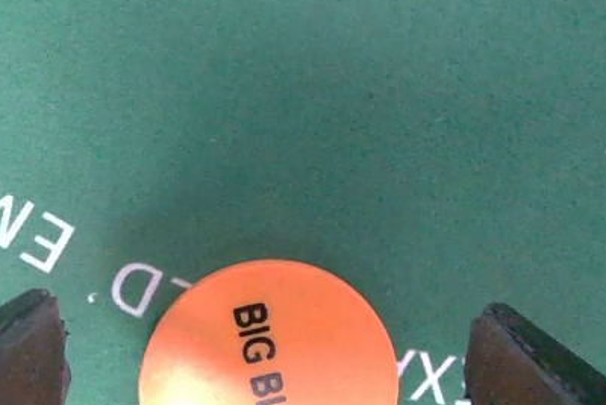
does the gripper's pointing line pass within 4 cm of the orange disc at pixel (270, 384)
Yep.
